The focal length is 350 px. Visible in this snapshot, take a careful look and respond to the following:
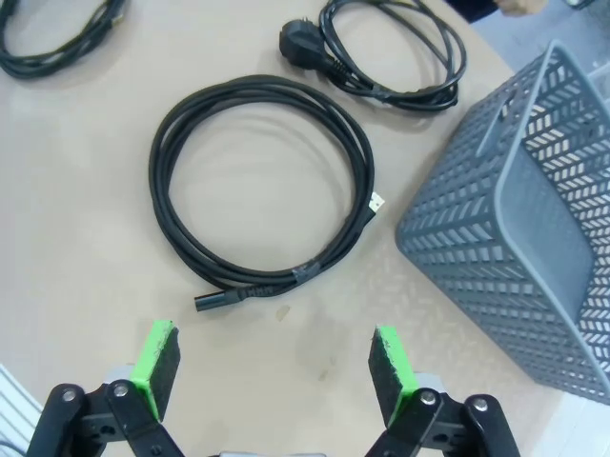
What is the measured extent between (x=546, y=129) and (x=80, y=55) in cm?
45.0

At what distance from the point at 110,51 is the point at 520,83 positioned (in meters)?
0.341

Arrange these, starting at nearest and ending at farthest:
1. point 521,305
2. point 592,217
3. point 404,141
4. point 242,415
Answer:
point 521,305, point 242,415, point 404,141, point 592,217

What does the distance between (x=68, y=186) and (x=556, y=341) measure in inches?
15.14

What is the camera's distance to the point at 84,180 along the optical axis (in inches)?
8.72

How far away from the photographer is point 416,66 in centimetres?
30.9

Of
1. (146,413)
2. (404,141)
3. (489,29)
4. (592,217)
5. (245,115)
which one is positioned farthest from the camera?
(489,29)

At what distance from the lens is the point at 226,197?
0.248m

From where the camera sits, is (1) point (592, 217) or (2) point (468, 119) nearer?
(2) point (468, 119)

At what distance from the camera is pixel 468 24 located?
13.49 inches

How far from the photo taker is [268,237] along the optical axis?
0.253 metres

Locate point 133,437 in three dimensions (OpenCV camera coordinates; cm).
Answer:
(-4.2, 4.9, 6.7)

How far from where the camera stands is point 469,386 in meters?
0.283

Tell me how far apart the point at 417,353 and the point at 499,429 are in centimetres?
21.2

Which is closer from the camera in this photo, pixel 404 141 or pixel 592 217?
pixel 404 141

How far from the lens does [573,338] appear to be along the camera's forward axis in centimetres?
17.8

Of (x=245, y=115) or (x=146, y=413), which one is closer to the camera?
(x=146, y=413)

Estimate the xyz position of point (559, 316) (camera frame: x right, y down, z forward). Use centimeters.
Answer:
(16.0, 5.1, 17.3)

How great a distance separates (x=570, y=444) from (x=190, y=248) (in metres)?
0.552

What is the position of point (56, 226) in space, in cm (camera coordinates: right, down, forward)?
(-18.6, -0.8, 21.2)

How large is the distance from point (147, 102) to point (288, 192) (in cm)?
13.5

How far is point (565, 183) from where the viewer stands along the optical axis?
12.63 inches

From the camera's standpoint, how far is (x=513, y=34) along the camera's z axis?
1687 millimetres
